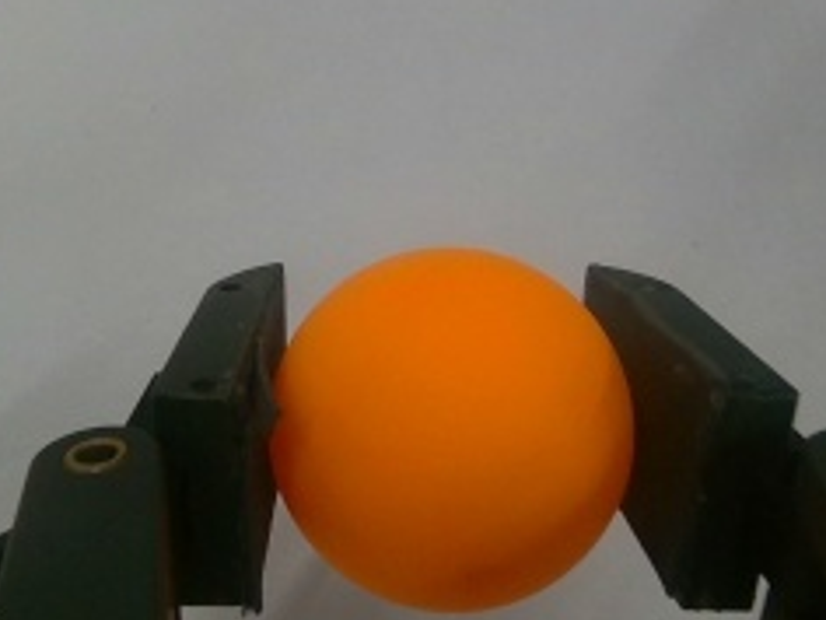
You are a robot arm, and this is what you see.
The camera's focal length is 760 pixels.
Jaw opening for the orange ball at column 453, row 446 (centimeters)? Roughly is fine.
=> 4
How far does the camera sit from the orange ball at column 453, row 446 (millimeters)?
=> 80
